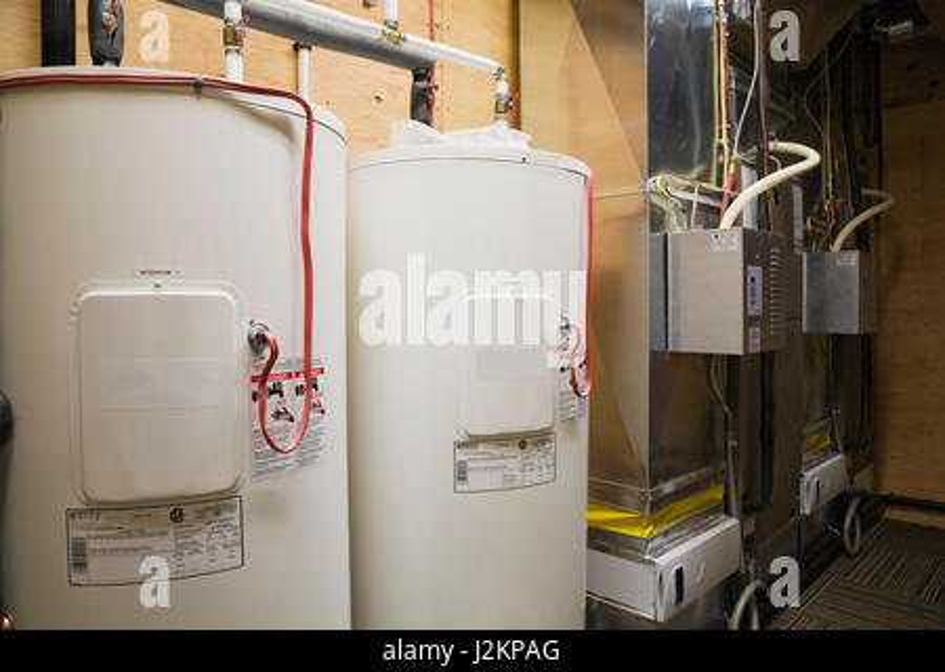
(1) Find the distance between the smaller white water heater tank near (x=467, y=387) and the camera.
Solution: 1.53 meters
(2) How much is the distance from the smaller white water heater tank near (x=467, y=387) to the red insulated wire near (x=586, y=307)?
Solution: 0.36 meters
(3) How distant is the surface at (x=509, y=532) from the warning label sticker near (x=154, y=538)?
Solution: 0.70 meters
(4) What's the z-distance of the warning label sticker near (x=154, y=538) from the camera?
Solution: 1.22 meters
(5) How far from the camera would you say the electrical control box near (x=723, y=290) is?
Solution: 1.98 meters
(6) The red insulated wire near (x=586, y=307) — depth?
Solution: 1.69 meters
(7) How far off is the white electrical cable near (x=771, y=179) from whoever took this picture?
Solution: 2.11 meters
